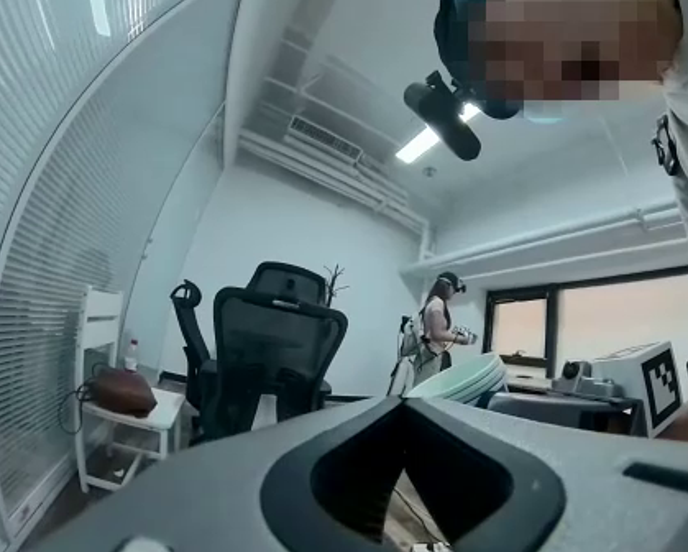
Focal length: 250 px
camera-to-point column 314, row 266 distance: 3.25 m
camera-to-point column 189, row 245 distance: 2.56 m
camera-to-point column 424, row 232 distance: 3.71 m
